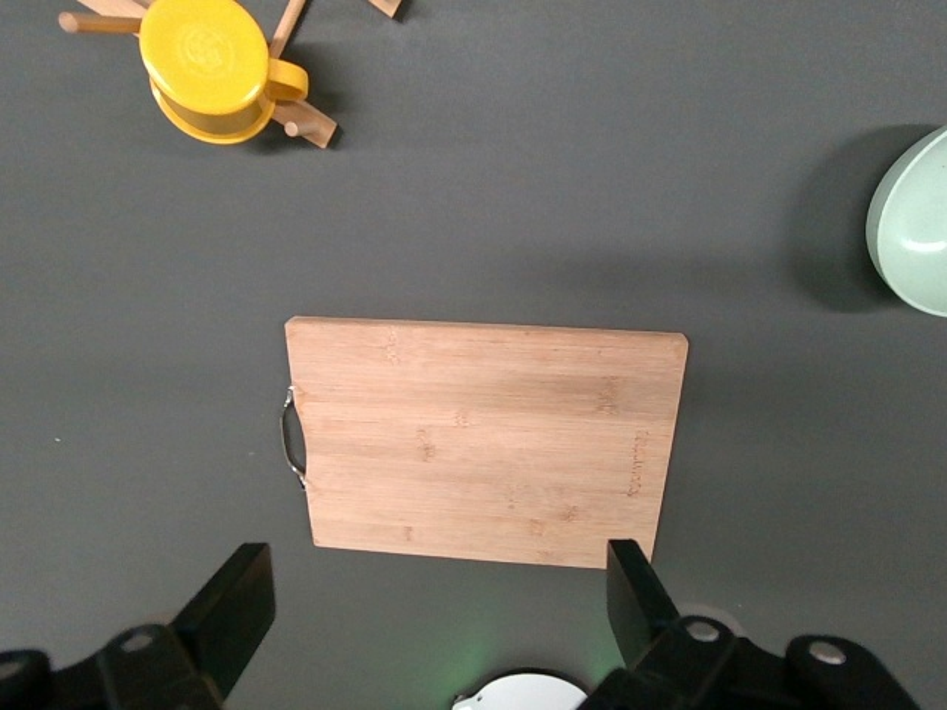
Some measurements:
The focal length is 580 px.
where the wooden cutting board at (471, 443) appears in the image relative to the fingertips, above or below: Above.
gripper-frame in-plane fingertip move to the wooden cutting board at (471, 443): Right: 0.2 in and down: 1.5 in.
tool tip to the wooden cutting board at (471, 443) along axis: 13.3 in.
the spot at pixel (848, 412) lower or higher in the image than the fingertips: Higher.
